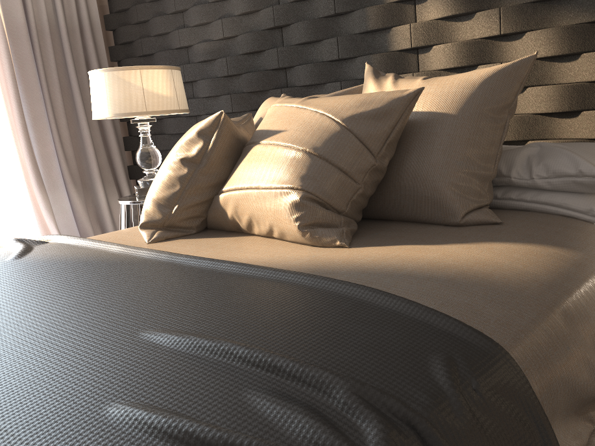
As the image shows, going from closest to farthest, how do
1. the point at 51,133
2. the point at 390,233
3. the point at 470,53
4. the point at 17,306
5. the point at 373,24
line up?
1. the point at 17,306
2. the point at 390,233
3. the point at 470,53
4. the point at 373,24
5. the point at 51,133

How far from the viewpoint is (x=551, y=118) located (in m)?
2.03

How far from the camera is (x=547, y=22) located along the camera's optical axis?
77.8 inches

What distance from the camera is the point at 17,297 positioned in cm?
127

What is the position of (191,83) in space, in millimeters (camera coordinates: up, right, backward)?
(836, -628, -3511)

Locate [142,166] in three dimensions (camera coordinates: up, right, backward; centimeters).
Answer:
(29, -78, -300)

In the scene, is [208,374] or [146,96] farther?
[146,96]

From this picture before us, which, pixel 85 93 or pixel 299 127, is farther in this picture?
pixel 85 93

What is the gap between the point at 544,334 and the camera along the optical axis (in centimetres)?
100

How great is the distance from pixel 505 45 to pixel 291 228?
1224mm

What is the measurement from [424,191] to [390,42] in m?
1.10

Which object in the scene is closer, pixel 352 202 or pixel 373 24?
pixel 352 202

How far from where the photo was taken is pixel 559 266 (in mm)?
1236

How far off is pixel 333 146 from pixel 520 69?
2.00 ft

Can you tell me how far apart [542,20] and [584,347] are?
54.7 inches

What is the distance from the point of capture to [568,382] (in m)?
0.98

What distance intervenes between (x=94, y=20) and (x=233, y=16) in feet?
4.54

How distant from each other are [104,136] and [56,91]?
423mm

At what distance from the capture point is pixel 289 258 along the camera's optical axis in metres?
1.41

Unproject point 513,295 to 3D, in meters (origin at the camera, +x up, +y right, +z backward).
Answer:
(-0.14, 0.43, -1.09)

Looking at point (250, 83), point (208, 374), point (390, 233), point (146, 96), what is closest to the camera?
point (208, 374)

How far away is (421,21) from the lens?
234cm

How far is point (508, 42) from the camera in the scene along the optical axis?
82.6 inches
